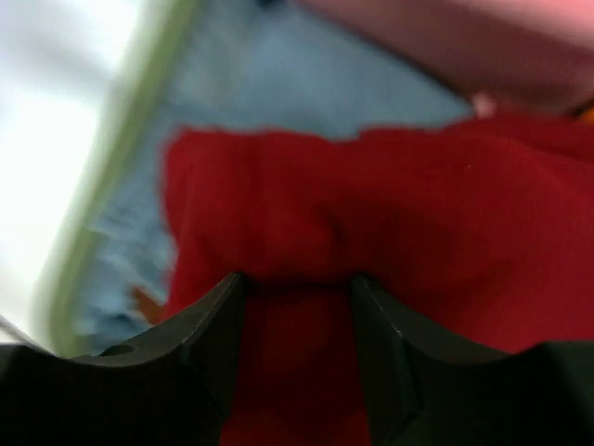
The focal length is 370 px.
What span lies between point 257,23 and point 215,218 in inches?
4.18

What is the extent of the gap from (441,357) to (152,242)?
0.18 meters

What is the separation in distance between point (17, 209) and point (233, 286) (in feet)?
0.66

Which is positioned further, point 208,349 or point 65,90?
point 65,90

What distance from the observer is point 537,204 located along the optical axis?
0.12 m

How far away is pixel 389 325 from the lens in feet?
0.29

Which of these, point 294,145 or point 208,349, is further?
point 294,145

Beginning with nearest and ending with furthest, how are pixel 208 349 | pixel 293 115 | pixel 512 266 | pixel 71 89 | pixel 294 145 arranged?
pixel 208 349, pixel 512 266, pixel 294 145, pixel 293 115, pixel 71 89

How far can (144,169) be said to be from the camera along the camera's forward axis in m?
0.21

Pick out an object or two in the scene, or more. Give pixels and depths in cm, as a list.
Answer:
- red cloth (399,204): 12.6 cm

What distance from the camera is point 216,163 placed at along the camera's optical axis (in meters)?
0.14

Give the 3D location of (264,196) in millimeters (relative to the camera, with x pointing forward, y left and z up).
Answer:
(137, 15, 12)

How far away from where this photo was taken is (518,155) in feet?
0.42

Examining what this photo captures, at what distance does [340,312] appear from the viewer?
135mm

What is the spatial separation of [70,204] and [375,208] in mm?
195

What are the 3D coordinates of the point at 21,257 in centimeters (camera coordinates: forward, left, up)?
(23.9, 18.7, -2.0)

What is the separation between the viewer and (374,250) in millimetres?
129

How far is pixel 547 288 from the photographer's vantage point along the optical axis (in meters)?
0.12
